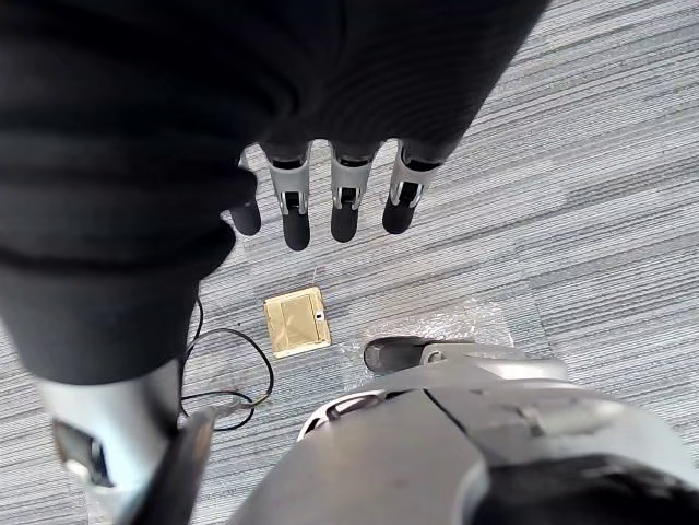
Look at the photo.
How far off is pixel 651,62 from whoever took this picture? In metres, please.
0.575m
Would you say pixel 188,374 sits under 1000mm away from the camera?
Yes
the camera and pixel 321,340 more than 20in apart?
Yes
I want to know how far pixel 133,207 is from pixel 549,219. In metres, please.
0.667m
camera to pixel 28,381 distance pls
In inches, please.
27.6in
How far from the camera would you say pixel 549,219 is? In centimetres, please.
57.5cm
